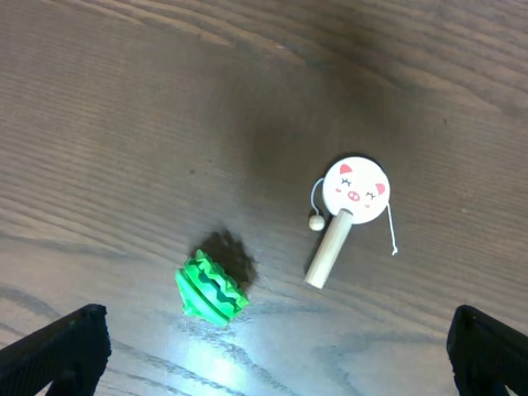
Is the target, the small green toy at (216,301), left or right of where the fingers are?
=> Left.
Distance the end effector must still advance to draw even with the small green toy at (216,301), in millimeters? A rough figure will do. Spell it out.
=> One hundred four millimetres.
